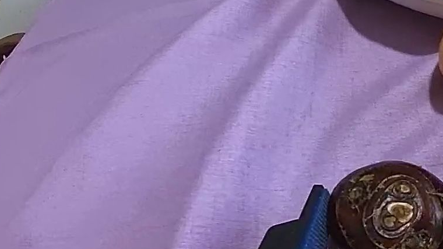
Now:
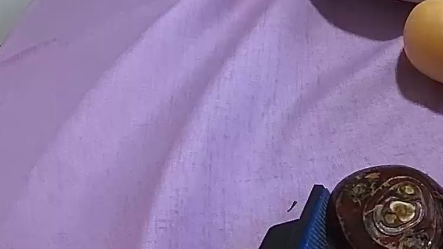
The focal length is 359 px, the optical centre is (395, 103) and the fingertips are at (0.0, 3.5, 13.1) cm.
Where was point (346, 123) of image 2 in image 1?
[380, 136]
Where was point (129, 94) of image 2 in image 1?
[159, 94]
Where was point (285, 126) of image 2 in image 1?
[321, 138]
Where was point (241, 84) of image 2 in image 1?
[279, 95]
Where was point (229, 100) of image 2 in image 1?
[267, 109]
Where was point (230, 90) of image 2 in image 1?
[268, 100]
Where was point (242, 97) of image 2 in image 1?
[279, 107]
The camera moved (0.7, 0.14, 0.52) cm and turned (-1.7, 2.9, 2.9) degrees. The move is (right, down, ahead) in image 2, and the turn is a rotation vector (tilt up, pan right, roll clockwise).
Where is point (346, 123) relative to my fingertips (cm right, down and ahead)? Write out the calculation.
Same point in image 1: (380, 136)
Lens distortion: small
With the camera's turn undone = (380, 136) rotated by (1.7, -2.9, -2.9) degrees = (363, 127)
Shift in x = 363 - 346 = 17 px
Pixels from centre = 363 - 395 = -32 px
Depth = (focal length * move right - pixels from centre * move ahead) / shift = (359 * 0.7 - (-32) * 0.52) / 17 = (251.3 - (-16.64)) / 17 = 267.94 / 17 = 15.8 cm
Right of the camera = (x - centre x) * depth / focal length = (346 - 395) * 15.8 / 359 = -2.2 cm
Down from the camera = (y - centre y) * depth / focal length = (123 - 103) * 15.8 / 359 = 0.9 cm
From the fingertips = (right, down, depth) - fingertips = (-2.2, 0.9, 15.8) - (0.0, 3.5, 13.1) = (-2.2, -2.6, 2.7) cm
Between the fingers? no
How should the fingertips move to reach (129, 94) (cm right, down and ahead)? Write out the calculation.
Same point in image 1: (159, 94)
Lens distortion: too large to triangulate
Depth by eye ≈ 15.4 cm
Right of the camera ≈ -14.3 cm
Down from the camera ≈ -0.5 cm
From the fingertips = (right, down, depth) - fingertips = (-14.3, -0.5, 15.4) - (0.0, 3.5, 13.1) = (-14.3, -4.0, 2.3) cm
Between the fingers? no
